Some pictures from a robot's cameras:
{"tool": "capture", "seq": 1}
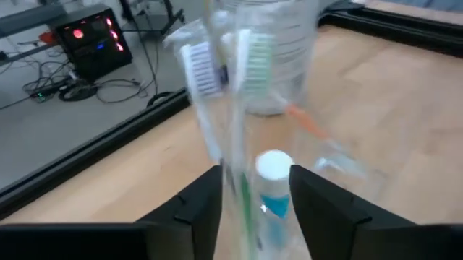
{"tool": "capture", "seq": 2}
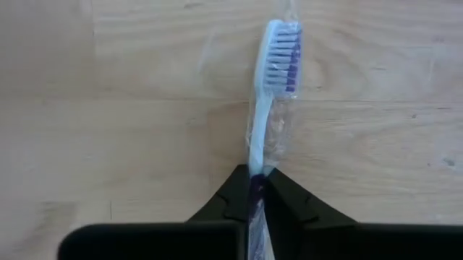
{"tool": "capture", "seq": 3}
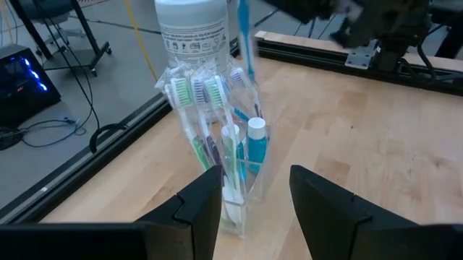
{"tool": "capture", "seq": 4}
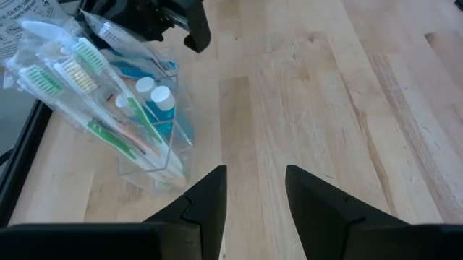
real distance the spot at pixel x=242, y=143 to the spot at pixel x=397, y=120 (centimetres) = 21
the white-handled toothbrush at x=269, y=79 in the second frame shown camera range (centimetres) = 10
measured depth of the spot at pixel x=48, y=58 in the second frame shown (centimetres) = 10
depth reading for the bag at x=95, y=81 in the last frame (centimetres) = 21
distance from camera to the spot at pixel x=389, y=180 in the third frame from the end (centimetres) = 12
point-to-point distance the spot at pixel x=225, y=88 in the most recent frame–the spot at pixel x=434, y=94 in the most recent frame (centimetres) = 29
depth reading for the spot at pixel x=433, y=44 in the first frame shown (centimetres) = 37
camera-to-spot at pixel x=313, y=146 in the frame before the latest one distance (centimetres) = 39
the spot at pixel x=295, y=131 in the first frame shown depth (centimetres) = 28
